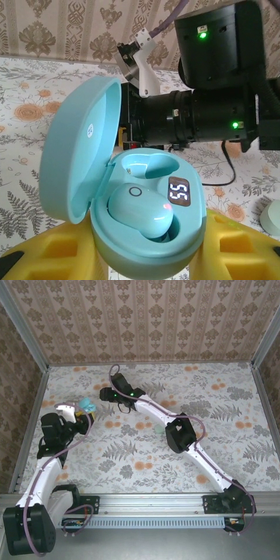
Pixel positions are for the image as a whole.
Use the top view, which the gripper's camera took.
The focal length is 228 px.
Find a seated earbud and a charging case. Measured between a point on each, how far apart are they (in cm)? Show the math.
Seated earbud: pixel (142, 211), depth ≈ 6.6 cm
Charging case: pixel (147, 248), depth ≈ 6.1 cm
Offset in the image plane ≈ 0.9 cm
Depth offset = 6.6 − 6.1 = 0.5 cm
Straight-line distance = √(offset in the image plane² + depth offset²) = √(0.9² + 0.5²) = 1.0 cm
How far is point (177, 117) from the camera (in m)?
0.227
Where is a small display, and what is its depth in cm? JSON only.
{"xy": [179, 191], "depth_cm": 8.4}
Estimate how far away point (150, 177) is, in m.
0.105
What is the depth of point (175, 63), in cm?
63.7
